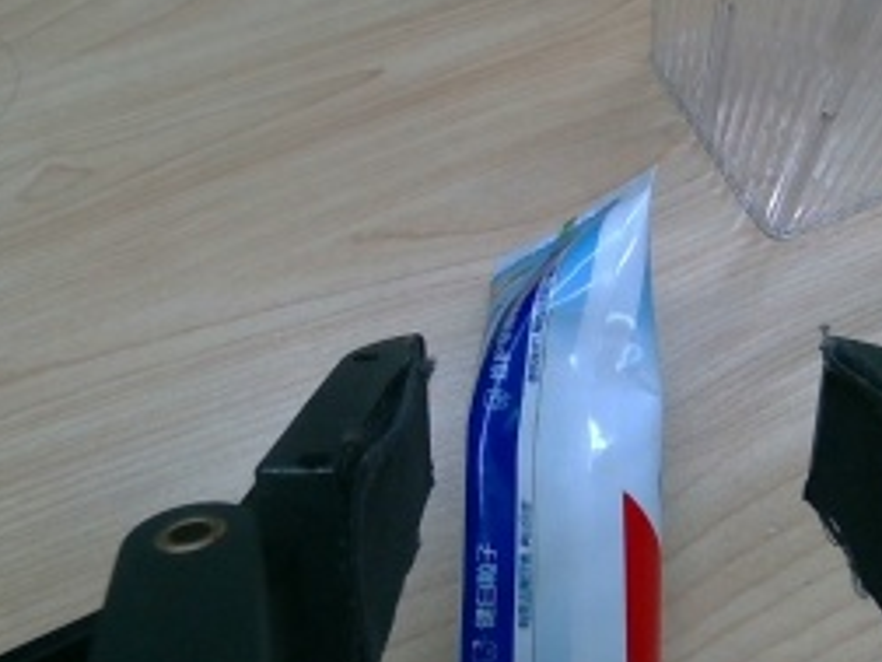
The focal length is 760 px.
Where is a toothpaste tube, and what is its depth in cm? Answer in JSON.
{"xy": [561, 569], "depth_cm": 14.2}
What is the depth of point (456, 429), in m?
0.191
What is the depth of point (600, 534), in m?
0.148
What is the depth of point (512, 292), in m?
0.174
